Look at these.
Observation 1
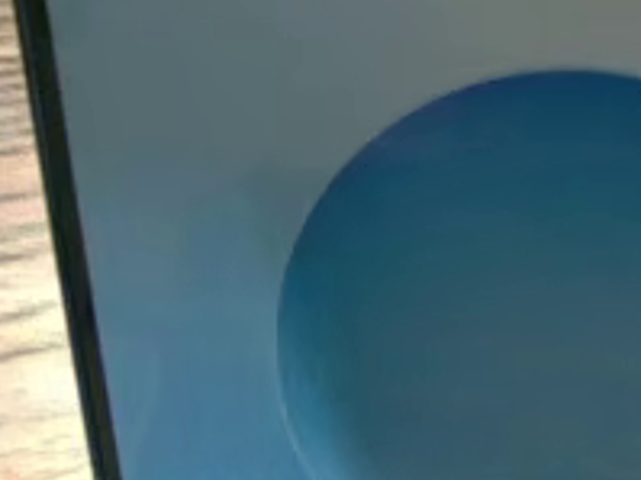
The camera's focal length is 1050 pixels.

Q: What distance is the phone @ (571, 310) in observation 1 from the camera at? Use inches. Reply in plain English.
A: The phone @ (571, 310) in observation 1 is at a depth of 3.1 inches.
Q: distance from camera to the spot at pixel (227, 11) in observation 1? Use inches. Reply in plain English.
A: The spot at pixel (227, 11) in observation 1 is at a depth of 3.1 inches.
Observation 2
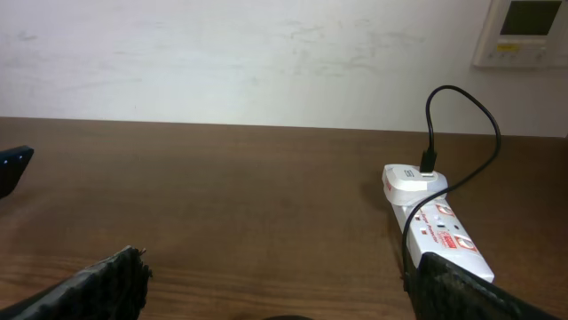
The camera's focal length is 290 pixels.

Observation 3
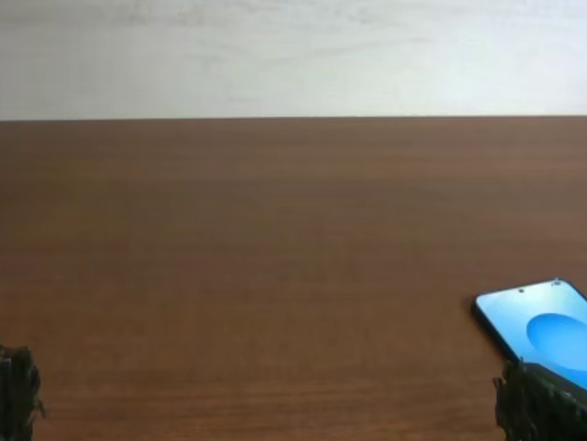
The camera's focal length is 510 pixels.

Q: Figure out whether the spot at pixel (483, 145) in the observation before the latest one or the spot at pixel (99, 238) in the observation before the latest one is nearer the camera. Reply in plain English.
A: Between the spot at pixel (99, 238) in the observation before the latest one and the spot at pixel (483, 145) in the observation before the latest one, the lens is nearest to the spot at pixel (99, 238) in the observation before the latest one.
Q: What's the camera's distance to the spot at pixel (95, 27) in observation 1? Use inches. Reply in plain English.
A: The camera depth at the spot at pixel (95, 27) in observation 1 is 3.2 inches.
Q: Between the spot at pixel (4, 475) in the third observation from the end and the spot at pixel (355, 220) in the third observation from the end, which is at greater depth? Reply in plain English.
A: Between the spot at pixel (4, 475) in the third observation from the end and the spot at pixel (355, 220) in the third observation from the end, the greater distance from the camera belongs to the spot at pixel (4, 475) in the third observation from the end.
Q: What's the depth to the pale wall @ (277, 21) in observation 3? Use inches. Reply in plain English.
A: From where the picture was taken, the pale wall @ (277, 21) in observation 3 is about 22.2 inches away.
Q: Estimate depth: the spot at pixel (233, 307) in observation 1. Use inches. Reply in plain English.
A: The camera sees the spot at pixel (233, 307) in observation 1 at a depth of 3.3 inches.
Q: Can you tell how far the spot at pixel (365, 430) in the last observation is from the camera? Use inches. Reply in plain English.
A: The camera sees the spot at pixel (365, 430) in the last observation at a depth of 10.9 inches.
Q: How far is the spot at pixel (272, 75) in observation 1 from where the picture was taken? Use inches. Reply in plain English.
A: From the lens, the spot at pixel (272, 75) in observation 1 is about 3.1 inches away.
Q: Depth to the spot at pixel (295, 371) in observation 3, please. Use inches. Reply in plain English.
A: Seen from the camera, the spot at pixel (295, 371) in observation 3 lies at a depth of 12.2 inches.
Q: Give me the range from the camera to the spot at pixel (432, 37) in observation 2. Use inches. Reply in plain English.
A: The camera sees the spot at pixel (432, 37) in observation 2 at a depth of 20.8 inches.
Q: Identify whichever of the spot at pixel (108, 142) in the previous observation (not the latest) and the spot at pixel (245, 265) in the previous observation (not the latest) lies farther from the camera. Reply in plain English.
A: Given the spot at pixel (108, 142) in the previous observation (not the latest) and the spot at pixel (245, 265) in the previous observation (not the latest), the farther one from the lens is the spot at pixel (108, 142) in the previous observation (not the latest).
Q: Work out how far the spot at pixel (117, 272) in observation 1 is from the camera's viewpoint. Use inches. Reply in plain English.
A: The distance from the camera to the spot at pixel (117, 272) in observation 1 comes out to 3.4 inches.
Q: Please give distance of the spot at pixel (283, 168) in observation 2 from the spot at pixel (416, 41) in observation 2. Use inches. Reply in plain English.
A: The actual distance between the spot at pixel (283, 168) in observation 2 and the spot at pixel (416, 41) in observation 2 is close to 13.6 inches.
